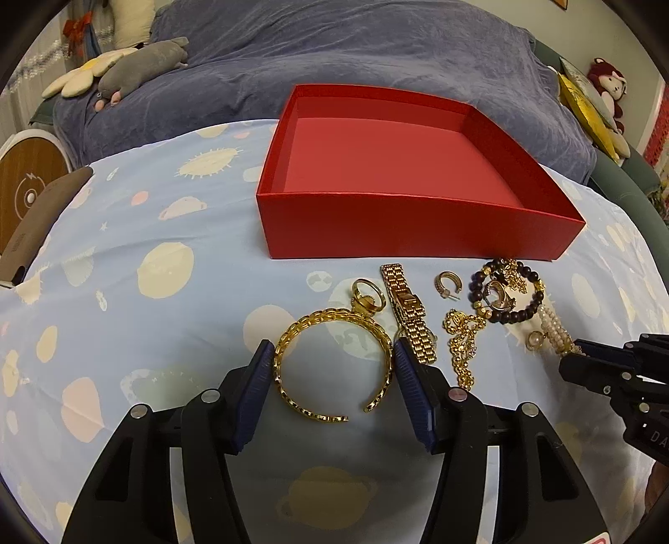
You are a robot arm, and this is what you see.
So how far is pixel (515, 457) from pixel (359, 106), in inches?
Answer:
Around 14.2 inches
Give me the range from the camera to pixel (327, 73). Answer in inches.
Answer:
Around 21.1 inches
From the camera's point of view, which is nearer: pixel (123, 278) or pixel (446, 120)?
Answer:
Pixel (123, 278)
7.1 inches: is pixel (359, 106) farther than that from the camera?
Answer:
Yes
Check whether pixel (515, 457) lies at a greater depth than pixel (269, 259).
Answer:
No
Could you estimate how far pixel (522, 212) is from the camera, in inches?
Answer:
Around 5.2 inches
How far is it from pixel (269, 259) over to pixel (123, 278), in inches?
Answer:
Around 4.4 inches
